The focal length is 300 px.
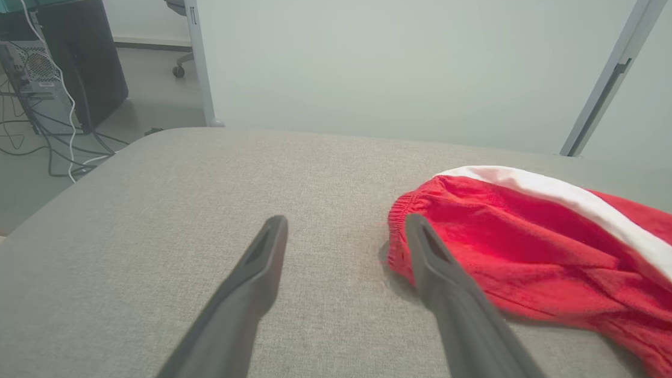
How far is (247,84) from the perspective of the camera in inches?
30.68

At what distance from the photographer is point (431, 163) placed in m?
0.413

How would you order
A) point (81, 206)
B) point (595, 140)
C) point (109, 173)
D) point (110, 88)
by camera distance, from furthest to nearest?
point (110, 88) > point (595, 140) > point (109, 173) > point (81, 206)

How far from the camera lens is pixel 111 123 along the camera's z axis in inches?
58.05

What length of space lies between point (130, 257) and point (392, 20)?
66.8cm

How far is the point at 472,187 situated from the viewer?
263mm

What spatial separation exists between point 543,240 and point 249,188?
0.953 feet

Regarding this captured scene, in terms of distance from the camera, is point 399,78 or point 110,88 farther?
point 110,88

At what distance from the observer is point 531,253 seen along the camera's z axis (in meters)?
0.229

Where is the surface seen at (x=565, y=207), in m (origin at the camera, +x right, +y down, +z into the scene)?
(0.191, 0.015, 0.234)

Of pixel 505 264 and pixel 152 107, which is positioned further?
pixel 152 107

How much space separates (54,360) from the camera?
189mm

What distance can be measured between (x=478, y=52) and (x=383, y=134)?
0.297 meters

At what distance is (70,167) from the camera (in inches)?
39.50

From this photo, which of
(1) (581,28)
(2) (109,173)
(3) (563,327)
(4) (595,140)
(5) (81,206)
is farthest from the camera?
(4) (595,140)

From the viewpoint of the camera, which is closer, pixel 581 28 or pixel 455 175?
pixel 455 175

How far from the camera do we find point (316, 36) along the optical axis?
699 mm

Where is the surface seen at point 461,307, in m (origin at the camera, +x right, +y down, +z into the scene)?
(0.029, 0.028, 0.066)

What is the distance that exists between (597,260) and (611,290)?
2.4 cm

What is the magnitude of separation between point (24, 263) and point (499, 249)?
411mm

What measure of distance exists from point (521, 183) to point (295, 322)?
8.75 inches

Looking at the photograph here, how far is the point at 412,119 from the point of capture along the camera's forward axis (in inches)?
31.09

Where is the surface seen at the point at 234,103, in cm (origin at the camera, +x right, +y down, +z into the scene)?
(-27.1, -22.6, 81.3)
